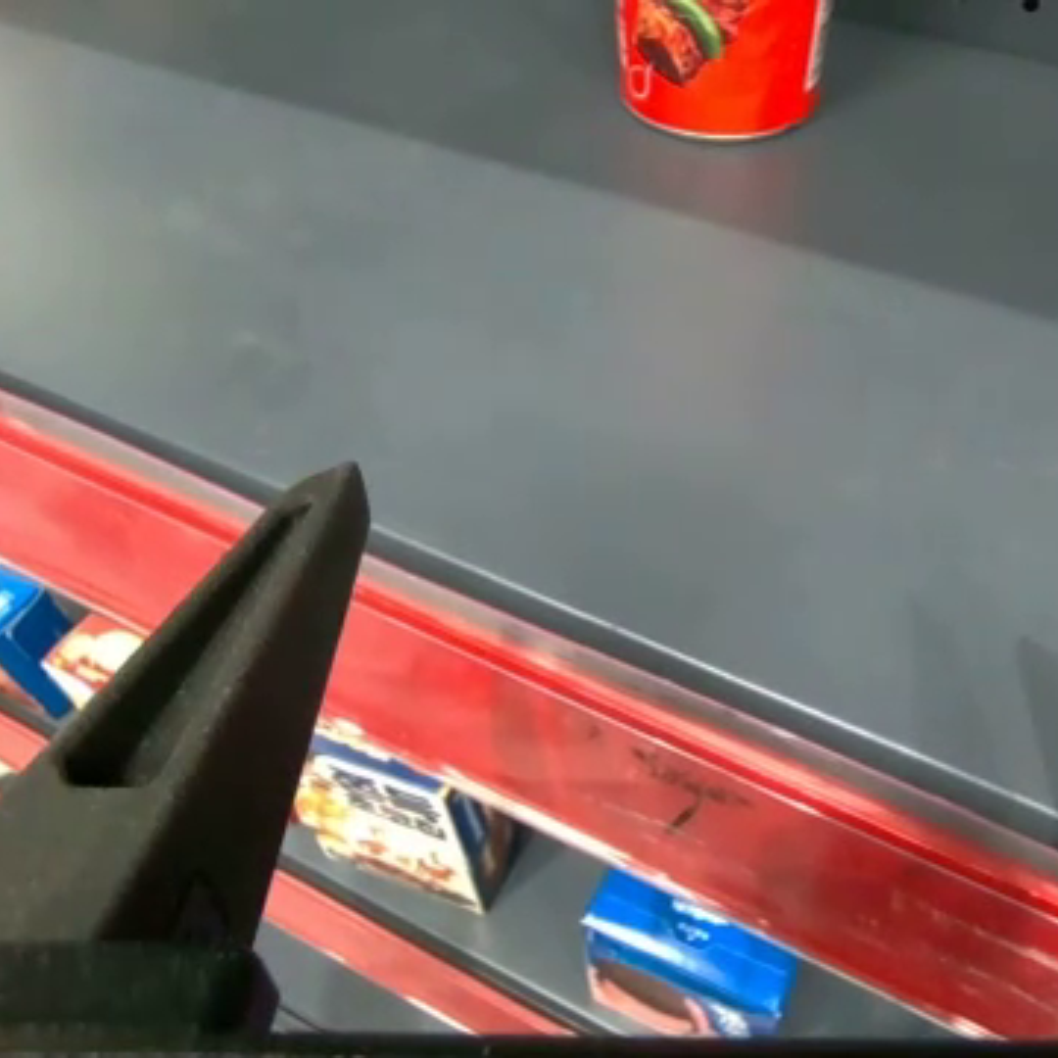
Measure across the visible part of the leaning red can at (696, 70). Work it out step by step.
Physical size: about 6.0 cm
Edges: (621, 70), (815, 70)
Size in pixels = 815 - 621 = 194 px
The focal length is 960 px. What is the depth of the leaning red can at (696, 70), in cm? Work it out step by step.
Depth = focal length * physical size / size in pixels = 960 * 6.0 / 194 = 29.7 cm
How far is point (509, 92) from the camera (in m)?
0.304
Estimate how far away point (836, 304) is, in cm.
24.7
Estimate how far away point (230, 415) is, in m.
0.212
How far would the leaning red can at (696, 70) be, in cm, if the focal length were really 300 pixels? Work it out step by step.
Depth = focal length * physical size / size in pixels = 300 * 6.0 / 194 = 9.3 cm
